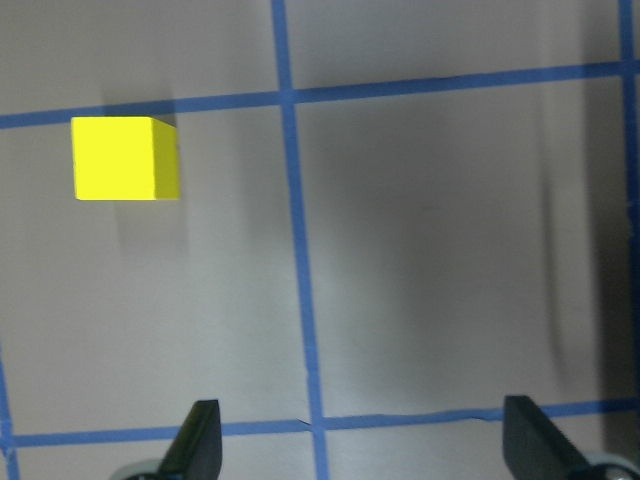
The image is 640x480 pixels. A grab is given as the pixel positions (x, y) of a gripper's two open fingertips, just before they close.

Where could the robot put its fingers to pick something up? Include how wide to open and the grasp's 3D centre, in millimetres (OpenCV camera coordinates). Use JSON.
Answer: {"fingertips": [[125, 226], [133, 101]], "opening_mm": 85, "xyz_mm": [-132, -53, 318]}

